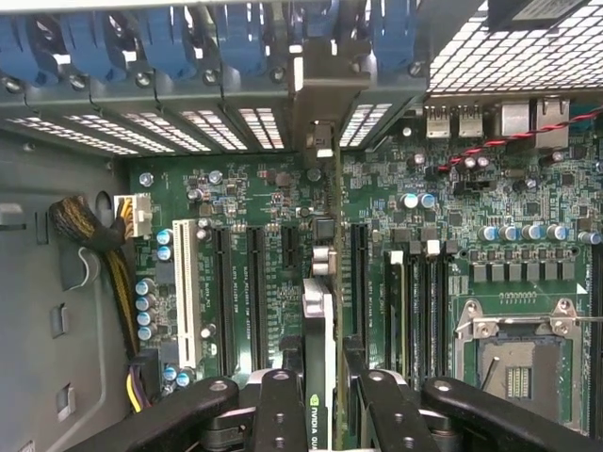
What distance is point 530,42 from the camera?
0.127 m

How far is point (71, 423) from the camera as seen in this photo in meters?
0.172

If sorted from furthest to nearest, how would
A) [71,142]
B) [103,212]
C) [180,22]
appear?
[103,212]
[71,142]
[180,22]

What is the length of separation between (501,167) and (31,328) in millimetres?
250

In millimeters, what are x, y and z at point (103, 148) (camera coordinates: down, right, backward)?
(-41, -98, -182)

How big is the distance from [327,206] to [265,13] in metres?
0.130

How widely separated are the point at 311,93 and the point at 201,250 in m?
0.134

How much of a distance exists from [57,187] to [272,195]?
108 mm

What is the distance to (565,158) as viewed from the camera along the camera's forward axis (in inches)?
8.52

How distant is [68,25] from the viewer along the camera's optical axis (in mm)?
95

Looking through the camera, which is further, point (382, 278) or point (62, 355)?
point (382, 278)

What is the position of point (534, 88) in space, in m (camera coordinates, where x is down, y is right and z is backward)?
(-0.069, 0.113, -0.176)

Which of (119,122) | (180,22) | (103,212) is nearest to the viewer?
(180,22)

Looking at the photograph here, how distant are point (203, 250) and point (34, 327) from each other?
0.297ft

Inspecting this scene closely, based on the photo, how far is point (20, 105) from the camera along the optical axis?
11.3 cm

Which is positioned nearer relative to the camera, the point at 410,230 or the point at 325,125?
the point at 325,125

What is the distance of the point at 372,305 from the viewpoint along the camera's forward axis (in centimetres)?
22.2

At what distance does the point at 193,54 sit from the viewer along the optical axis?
104 mm

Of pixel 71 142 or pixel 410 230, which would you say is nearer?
pixel 71 142

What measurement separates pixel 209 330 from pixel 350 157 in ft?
0.426

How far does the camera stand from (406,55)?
9.9 cm

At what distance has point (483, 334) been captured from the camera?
21.7cm

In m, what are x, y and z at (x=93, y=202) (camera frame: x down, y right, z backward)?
(-0.015, -0.109, -0.194)
